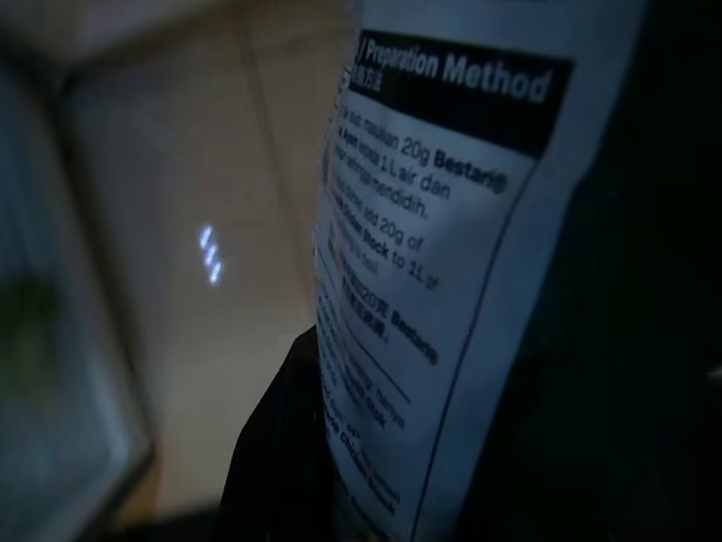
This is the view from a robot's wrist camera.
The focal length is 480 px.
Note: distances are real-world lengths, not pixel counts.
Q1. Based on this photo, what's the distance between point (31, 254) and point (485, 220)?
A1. ~0.572 m.

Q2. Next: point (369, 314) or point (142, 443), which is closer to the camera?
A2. Point (369, 314).

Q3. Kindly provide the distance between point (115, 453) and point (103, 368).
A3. ~0.102 m.

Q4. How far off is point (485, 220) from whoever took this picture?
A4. ~0.052 m.

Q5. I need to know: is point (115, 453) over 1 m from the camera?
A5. No.

